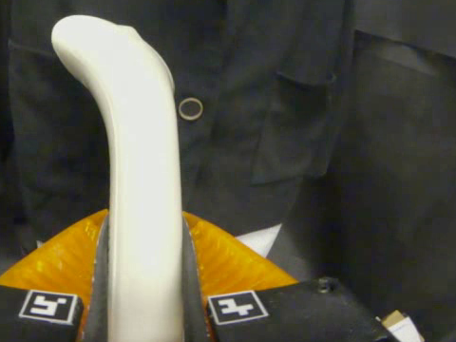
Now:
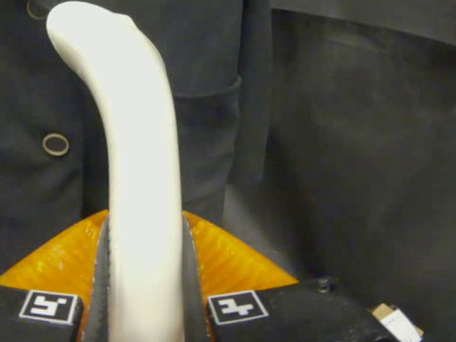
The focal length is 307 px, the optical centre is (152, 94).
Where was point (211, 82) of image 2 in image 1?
[316, 73]
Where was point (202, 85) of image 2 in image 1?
[309, 75]
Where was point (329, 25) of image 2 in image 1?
[387, 46]
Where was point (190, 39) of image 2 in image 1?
[306, 36]
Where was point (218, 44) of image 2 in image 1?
[324, 43]
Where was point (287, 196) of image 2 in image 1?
[327, 202]
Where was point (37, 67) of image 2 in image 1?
[192, 38]
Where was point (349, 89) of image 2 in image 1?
[399, 104]
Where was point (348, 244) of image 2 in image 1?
[376, 252]
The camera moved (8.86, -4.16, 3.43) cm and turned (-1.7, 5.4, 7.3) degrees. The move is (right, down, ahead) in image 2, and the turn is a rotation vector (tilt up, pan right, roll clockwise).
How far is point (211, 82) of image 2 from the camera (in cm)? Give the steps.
In image 1: (316, 73)
Lens distortion: too large to triangulate
Depth by eye ~ 27.7 cm
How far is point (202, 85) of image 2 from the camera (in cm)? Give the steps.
In image 1: (309, 75)
Lens distortion: too large to triangulate
Depth by eye ~ 27.4 cm
